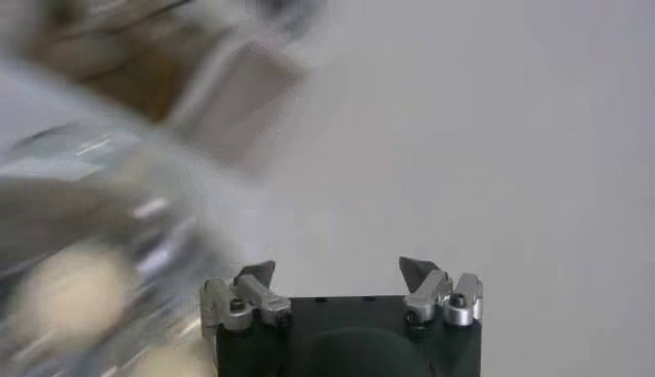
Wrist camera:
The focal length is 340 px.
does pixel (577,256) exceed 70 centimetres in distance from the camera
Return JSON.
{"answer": false}
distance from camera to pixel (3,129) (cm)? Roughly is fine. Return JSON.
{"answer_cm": 50}
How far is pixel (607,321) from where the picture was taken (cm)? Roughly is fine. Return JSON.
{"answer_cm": 32}
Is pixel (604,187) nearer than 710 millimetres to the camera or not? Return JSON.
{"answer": true}
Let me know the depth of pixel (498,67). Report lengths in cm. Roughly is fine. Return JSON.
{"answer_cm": 47}
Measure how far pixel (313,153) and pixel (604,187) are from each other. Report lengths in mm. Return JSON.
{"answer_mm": 507}
